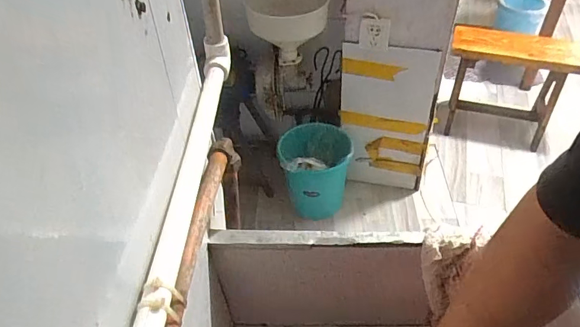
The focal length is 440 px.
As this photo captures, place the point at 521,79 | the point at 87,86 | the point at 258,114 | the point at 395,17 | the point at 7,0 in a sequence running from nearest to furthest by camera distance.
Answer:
the point at 7,0 → the point at 87,86 → the point at 395,17 → the point at 258,114 → the point at 521,79

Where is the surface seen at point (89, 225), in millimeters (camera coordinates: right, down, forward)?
(-246, 76, 551)

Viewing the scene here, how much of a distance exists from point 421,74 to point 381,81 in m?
0.12

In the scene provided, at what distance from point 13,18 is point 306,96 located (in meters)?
1.13

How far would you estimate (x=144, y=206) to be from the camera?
1.843 feet

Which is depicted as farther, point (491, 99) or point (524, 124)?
point (491, 99)

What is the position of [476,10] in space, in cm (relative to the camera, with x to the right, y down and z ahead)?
(109.2, -89.3, 248.9)

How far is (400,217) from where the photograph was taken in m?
1.54

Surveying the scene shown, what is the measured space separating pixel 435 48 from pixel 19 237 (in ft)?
3.60

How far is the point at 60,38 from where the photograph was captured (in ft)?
1.47

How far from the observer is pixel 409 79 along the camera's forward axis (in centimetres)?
131.5

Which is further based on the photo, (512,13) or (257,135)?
(512,13)

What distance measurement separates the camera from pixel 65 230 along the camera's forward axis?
542 millimetres

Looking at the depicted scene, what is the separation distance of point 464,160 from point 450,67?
500mm

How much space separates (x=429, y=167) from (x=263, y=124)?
0.67 metres

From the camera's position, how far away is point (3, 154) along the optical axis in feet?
1.67

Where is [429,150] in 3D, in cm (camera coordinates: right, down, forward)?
(57.0, -5.2, 173.7)

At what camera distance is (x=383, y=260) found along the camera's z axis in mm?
598

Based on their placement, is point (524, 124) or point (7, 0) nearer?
point (7, 0)

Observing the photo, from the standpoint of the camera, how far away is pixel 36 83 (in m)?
0.48

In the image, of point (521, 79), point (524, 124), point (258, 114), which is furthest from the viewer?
point (521, 79)

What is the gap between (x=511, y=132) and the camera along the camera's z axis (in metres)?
1.77

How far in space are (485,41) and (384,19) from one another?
2.030 ft
